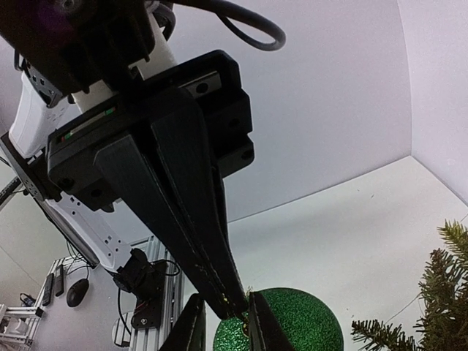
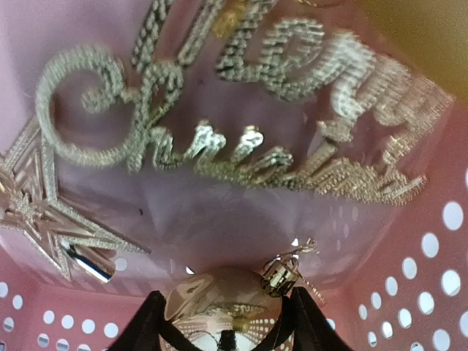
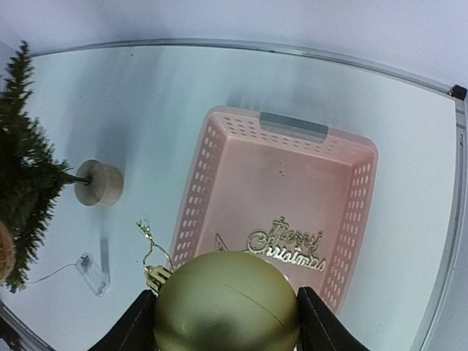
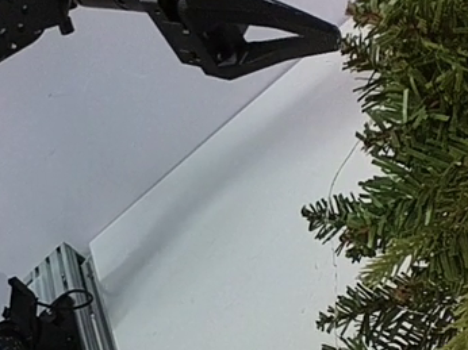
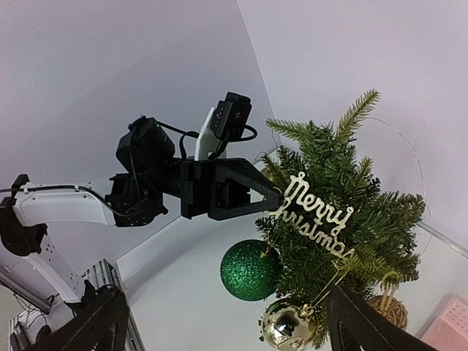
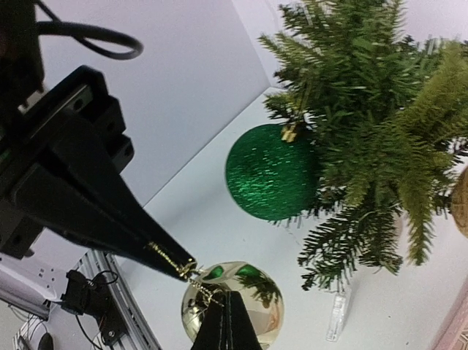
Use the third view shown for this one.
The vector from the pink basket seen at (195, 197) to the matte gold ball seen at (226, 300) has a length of 9.9 inches.
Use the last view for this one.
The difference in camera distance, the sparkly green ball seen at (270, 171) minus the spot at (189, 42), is -16.4 inches.
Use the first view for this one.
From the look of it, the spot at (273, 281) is 19.1 inches from the camera.
